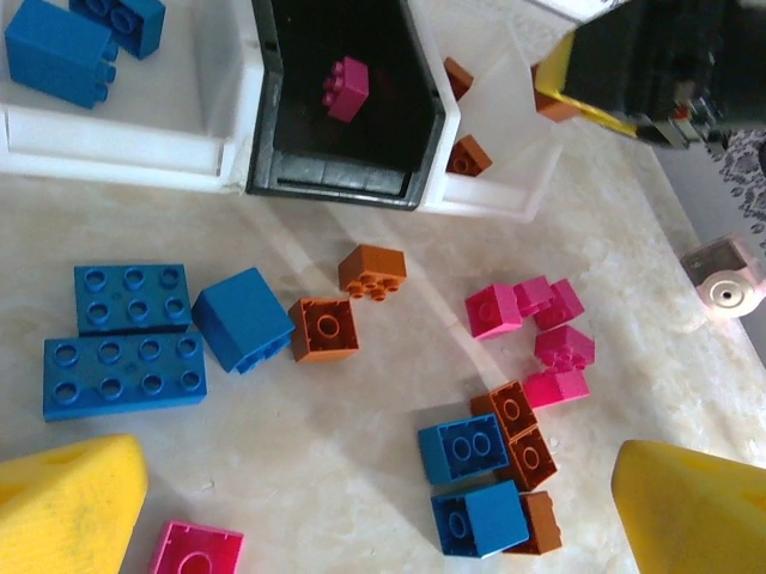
**Question:** Which lateral side of the fingertips, as seen in the photo, is the blue brick at (93, 376) on?
**Answer:** left

**Question:** Which is farther from the gripper's fingertips, the blue lego at (237, 313) or the orange lego at (374, 269)?
**Answer:** orange lego

**Question:** In screen terms, is the blue brick at (93, 376) up or down from the orange lego at (374, 269)?
**Answer:** down

